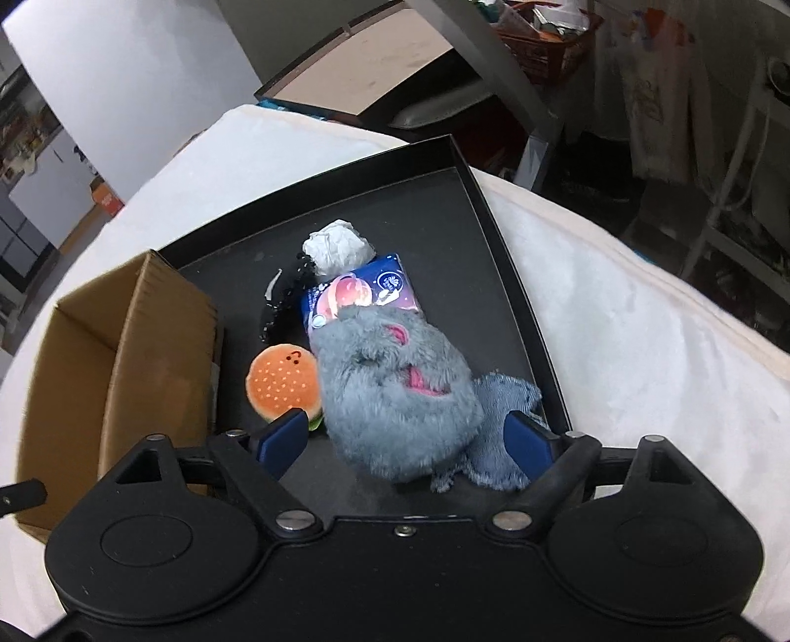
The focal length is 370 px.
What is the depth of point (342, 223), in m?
0.249
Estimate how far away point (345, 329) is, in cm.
16.4
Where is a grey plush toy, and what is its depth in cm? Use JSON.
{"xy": [401, 406], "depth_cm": 14.2}
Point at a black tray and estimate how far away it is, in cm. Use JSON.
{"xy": [415, 199], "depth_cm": 27.4}
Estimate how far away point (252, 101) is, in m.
1.258
